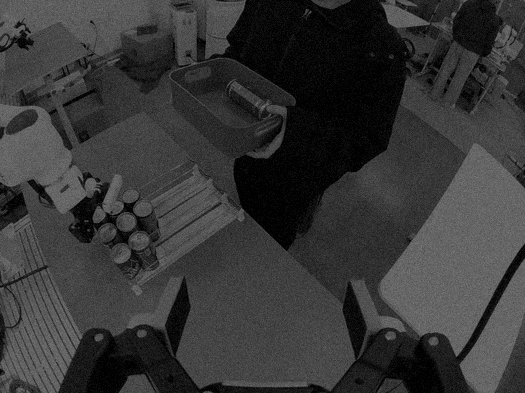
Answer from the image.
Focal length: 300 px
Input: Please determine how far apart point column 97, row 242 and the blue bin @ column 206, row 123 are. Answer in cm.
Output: 49 centimeters.
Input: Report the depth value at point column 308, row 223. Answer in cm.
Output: 180 centimeters.
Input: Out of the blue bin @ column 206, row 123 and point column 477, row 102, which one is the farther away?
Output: Point column 477, row 102.
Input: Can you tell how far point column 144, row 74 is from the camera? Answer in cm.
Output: 262 centimeters.
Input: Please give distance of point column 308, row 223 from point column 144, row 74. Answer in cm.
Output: 220 centimeters.
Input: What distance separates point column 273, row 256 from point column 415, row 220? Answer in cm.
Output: 166 centimeters.
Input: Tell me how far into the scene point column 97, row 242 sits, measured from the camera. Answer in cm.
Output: 78 centimeters.
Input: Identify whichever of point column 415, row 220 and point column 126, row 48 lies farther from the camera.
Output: Point column 126, row 48.
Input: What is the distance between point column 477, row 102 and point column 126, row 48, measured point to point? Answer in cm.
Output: 445 centimeters.
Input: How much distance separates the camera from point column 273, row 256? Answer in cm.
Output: 81 centimeters.
